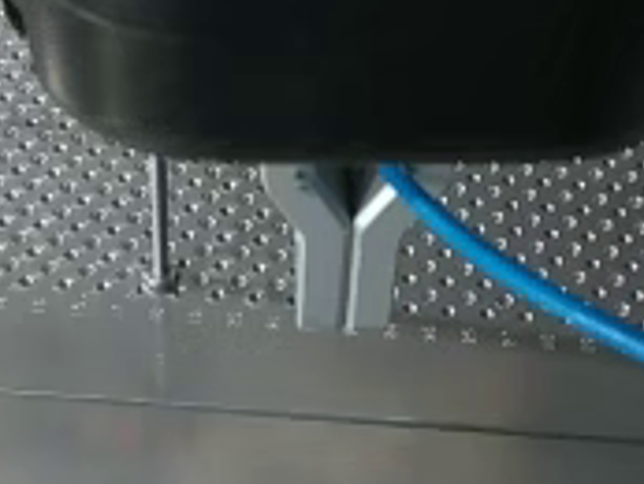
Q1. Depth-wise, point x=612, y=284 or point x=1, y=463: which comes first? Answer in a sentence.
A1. Between point x=612, y=284 and point x=1, y=463, the one that comes first in depth is point x=1, y=463.

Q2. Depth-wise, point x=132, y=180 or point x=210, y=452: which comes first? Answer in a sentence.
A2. Between point x=132, y=180 and point x=210, y=452, the one that comes first in depth is point x=210, y=452.

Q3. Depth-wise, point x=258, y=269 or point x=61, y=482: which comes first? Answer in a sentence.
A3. Between point x=258, y=269 and point x=61, y=482, the one that comes first in depth is point x=61, y=482.

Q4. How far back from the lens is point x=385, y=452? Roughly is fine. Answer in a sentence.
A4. The camera sees point x=385, y=452 at a depth of 53 cm.

